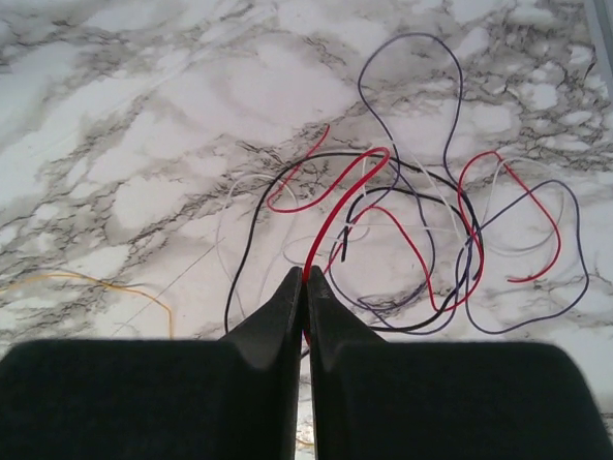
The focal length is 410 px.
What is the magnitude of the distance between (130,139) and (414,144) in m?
0.240

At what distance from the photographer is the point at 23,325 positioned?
0.353 metres

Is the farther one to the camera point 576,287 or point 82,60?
point 82,60

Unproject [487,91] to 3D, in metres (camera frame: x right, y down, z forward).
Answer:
(0.149, -0.114, 0.328)

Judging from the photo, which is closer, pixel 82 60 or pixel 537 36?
pixel 537 36

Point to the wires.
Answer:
(429,235)

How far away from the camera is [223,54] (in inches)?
13.51

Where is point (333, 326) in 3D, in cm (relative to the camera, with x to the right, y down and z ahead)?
(0.6, 2.1, 8.9)

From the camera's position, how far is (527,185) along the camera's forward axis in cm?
32.5

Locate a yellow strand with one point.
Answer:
[83,277]

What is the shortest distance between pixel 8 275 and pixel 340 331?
0.379m

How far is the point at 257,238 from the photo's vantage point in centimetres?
34.0

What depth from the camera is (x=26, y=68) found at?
1.164 feet

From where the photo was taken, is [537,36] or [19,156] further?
[19,156]

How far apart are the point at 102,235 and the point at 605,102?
433 mm

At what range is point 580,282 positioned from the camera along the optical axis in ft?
1.055

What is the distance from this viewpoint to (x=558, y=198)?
32.4cm

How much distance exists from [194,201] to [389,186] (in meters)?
0.163

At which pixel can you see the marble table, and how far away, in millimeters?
(135, 130), 348 millimeters

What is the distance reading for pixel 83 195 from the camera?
35.0cm
